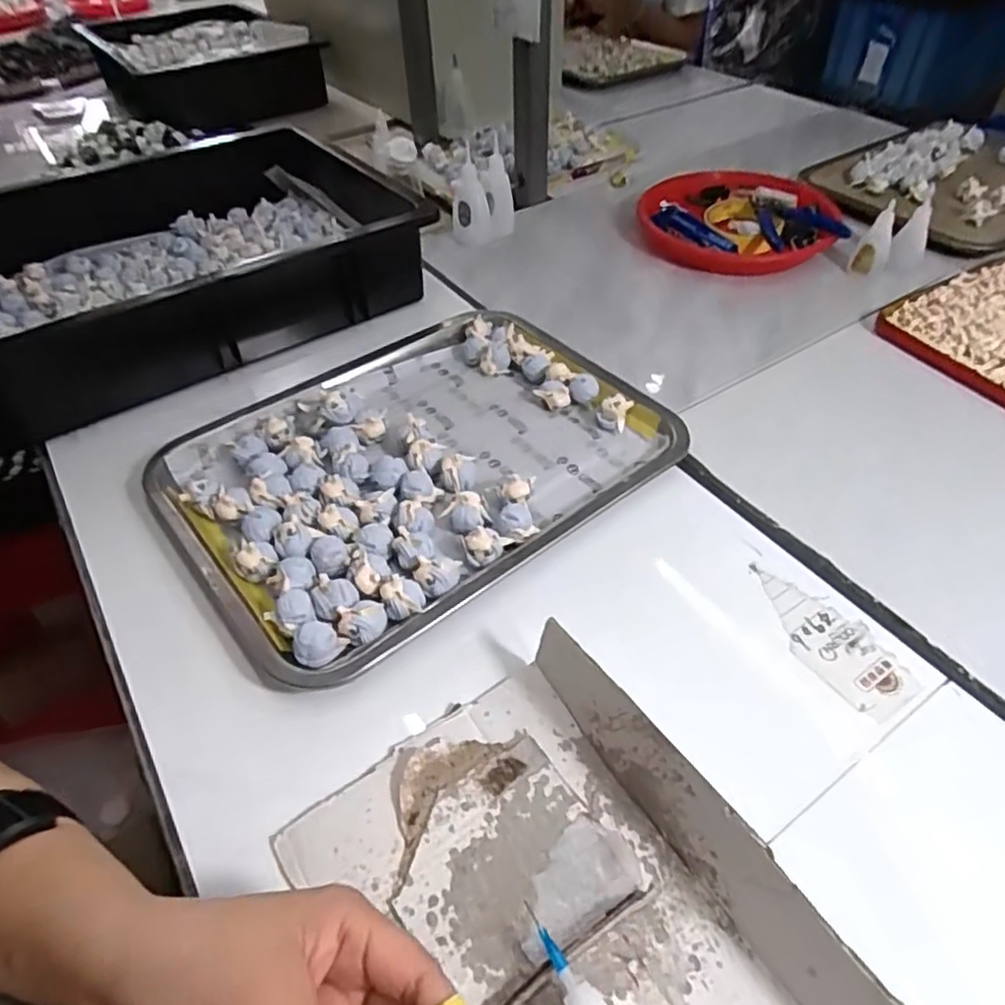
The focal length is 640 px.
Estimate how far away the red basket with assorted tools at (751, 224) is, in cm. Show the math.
Edges: (637, 222), (842, 222)
Real size: about 22.7 cm
Apparent size = 842 - 637 = 205 px
Depth = focal length * real size / apparent size = 640 * 22.7 / 205 = 70.9 cm
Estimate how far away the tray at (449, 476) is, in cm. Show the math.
Edges: (252, 669), (656, 401)
Real size: about 36.0 cm
Apparent size = sqrt((656 - 252)^2 + (669 - 401)^2) = 485 px
Depth = focal length * real size / apparent size = 640 * 36.0 / 485 = 47.5 cm
